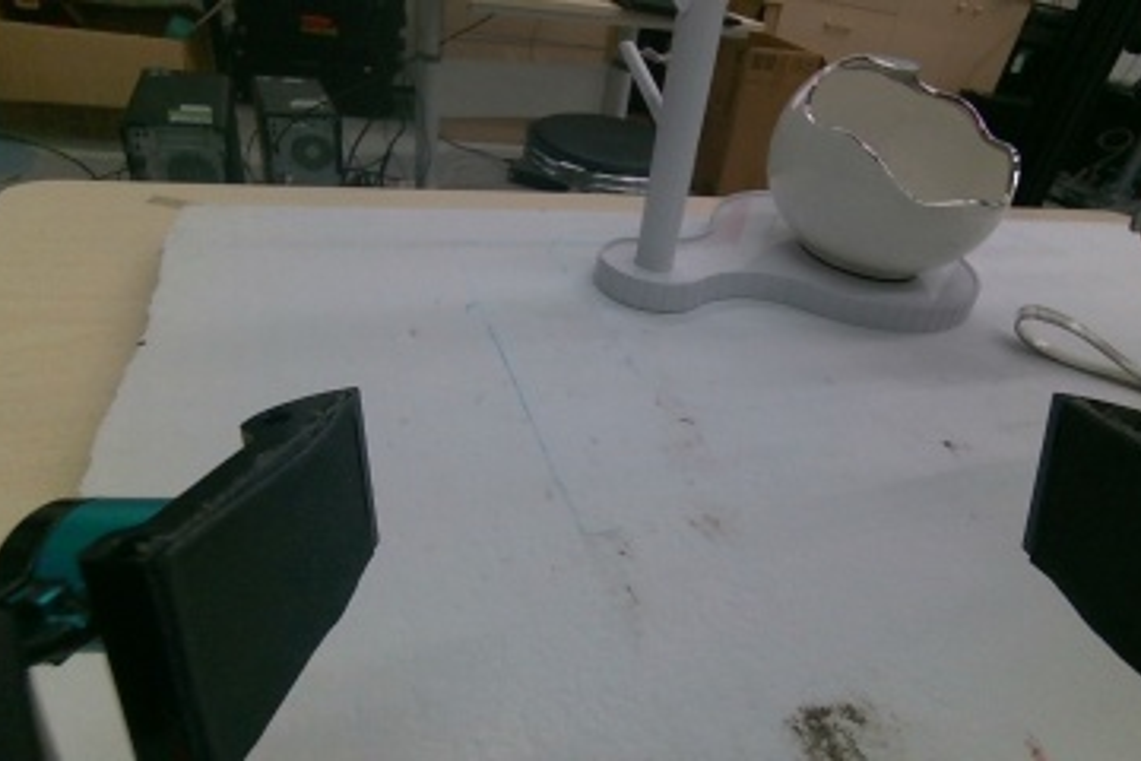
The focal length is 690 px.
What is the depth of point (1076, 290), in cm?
48.4
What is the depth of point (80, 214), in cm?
36.9
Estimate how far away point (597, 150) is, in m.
1.213
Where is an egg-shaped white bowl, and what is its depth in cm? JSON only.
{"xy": [860, 169], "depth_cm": 34.1}
